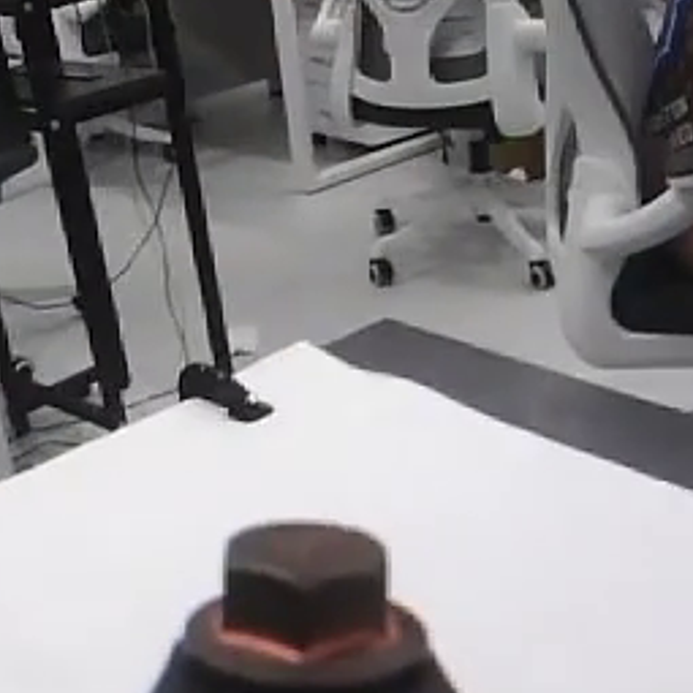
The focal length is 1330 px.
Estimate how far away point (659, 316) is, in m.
1.689
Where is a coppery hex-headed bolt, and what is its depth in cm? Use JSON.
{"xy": [308, 582], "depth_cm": 10.7}
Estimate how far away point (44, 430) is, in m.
2.555
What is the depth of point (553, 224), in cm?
181.5
